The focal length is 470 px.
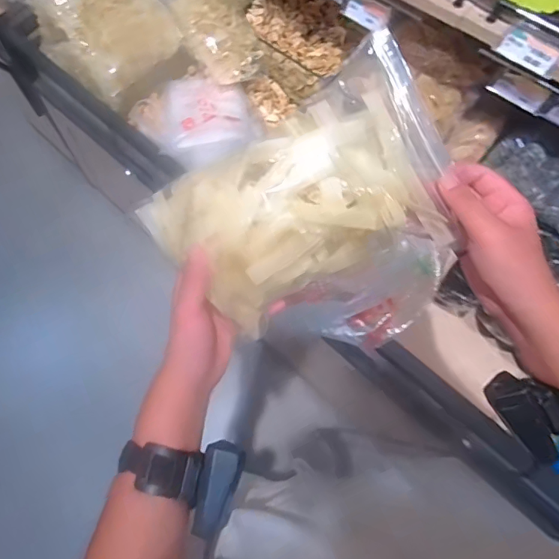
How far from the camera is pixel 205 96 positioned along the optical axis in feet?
3.255

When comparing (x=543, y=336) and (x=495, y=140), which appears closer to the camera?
(x=543, y=336)

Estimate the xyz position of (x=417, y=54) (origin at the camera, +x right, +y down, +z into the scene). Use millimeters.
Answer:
(307, -507, 1023)

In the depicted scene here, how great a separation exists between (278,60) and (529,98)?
530 mm

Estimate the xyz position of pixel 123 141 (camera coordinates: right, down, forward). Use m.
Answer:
(-0.361, -0.320, 1.008)

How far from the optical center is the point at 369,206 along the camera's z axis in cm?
41.0

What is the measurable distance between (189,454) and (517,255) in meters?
0.319

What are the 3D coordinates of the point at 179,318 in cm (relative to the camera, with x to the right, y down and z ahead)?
(-9.2, 3.3, 42.9)

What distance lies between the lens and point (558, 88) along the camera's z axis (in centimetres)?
79.9

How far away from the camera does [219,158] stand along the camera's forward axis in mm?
958

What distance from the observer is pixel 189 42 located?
986mm

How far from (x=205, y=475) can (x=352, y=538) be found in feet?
0.417

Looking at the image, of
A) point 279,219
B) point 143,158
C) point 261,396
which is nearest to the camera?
point 279,219

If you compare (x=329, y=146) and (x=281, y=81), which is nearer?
(x=329, y=146)

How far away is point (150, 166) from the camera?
0.997 metres

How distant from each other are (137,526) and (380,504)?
207 millimetres

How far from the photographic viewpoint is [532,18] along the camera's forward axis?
740mm

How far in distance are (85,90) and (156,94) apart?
166 millimetres

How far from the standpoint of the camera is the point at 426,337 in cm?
100.5

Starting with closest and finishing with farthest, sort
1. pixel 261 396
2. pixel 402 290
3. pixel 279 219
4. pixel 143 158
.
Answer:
pixel 279 219, pixel 402 290, pixel 143 158, pixel 261 396

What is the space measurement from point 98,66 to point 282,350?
965 millimetres

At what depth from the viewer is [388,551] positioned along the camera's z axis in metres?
0.367

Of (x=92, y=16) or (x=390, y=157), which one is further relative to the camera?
(x=92, y=16)
